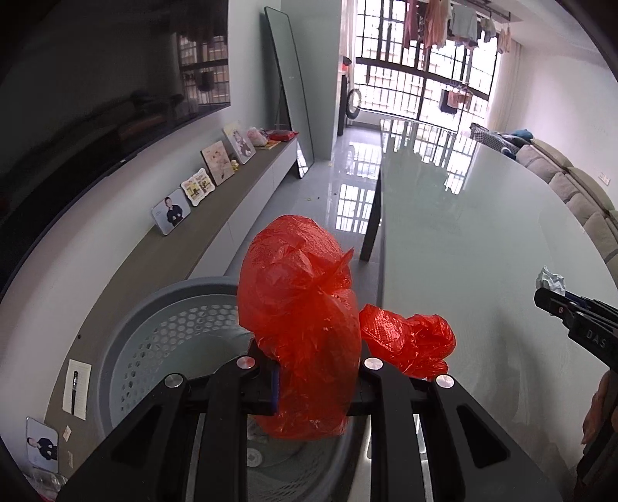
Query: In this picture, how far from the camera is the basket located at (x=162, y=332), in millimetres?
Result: The basket located at (x=162, y=332) sits about 239mm away.
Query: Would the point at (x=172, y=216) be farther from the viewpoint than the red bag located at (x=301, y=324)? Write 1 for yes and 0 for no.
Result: 1
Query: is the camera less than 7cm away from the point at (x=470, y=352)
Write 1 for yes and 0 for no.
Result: 0
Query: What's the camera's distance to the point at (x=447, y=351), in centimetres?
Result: The depth is 11.6cm.
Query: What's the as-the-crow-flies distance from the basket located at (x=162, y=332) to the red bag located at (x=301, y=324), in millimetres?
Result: Close to 248mm.
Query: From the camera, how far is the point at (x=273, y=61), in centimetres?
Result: It's about 141.6cm away.
